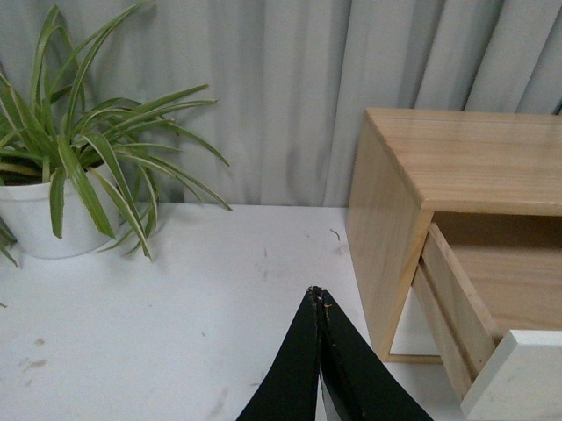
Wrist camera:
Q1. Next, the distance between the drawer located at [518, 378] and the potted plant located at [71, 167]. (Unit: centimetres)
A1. Looks like 46.3 cm.

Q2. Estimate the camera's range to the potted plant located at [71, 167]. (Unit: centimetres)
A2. The potted plant located at [71, 167] sits about 41.2 cm away.

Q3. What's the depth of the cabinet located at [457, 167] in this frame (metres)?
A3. Close to 0.332 m.

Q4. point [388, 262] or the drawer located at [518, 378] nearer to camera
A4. The nearer one is the drawer located at [518, 378].

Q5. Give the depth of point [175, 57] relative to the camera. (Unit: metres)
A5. The camera is 0.506 m from point [175, 57].

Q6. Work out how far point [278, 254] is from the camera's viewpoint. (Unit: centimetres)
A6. Looks like 54.8 cm.

